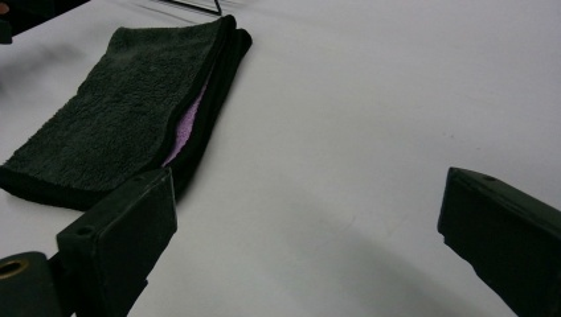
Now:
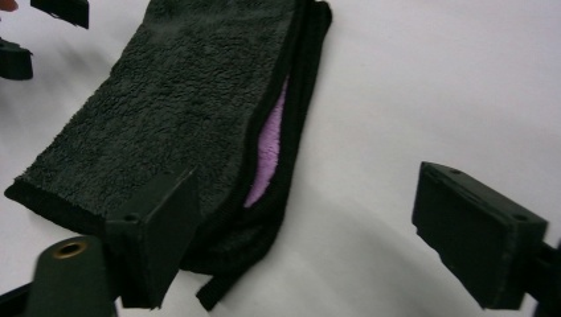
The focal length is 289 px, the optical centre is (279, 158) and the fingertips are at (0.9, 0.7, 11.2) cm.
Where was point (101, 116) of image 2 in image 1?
[66, 121]
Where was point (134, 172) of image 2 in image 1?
[87, 154]
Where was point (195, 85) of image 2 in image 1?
[139, 93]
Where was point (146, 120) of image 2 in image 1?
[100, 120]
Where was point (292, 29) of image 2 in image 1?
[214, 49]
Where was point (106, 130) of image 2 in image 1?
[69, 129]
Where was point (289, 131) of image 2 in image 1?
[201, 118]
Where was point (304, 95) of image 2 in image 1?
[220, 95]
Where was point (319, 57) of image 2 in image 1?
[237, 68]
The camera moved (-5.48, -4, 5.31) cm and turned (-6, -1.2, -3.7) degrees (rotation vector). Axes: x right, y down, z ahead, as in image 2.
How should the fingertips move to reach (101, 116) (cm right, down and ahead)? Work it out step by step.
Match in image 1: (66, 121)
Lens distortion: small
With the camera's turn undone = (66, 121) rotated by (6, 1.2, 3.7) degrees = (75, 77)
Shift in y = 77 - 116 = -39 px
Pixels from centre = 77 - 158 = -81 px
Depth = (focal length * move down - pixels from centre * move ahead) / shift = (289 * (-4) - (-81) * 5.31) / (-39) = (-1156 - (-430.11)) / (-39) = -725.89 / (-39) = 18.6 cm
Right of the camera ≈ -11.6 cm
Down from the camera ≈ -2.7 cm
Offset = (right, down, depth) - fingertips = (-11.6, -2.7, 18.6) - (0.9, 0.7, 11.2) = (-12.5, -3.4, 7.4) cm
Would the fingertips close on that exact spot? no
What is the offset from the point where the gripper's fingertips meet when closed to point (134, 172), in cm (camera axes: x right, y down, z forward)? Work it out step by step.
Match in image 1: (87, 154)
Lens distortion: small
With the camera's turn undone = (87, 154) rotated by (6, 1.2, 3.7) degrees = (96, 112)
Shift in y = 112 - 172 = -60 px
Pixels from centre = 112 - 158 = -46 px
Depth = (focal length * move down - pixels from centre * move ahead) / shift = (289 * (-4) - (-46) * 5.31) / (-60) = (-1156 - (-244.26)) / (-60) = -911.74 / (-60) = 15.2 cm
Right of the camera = (x - centre x) * depth / focal length = (134 - 279) * 15.2 / 289 = -7.6 cm
Down from the camera = (y - centre y) * depth / focal length = (172 - 158) * 15.2 / 289 = 0.7 cm
Offset = (right, down, depth) - fingertips = (-7.6, 0.7, 15.2) - (0.9, 0.7, 11.2) = (-8.5, 0.0, 4.0) cm
Would the fingertips close on that exact spot? no
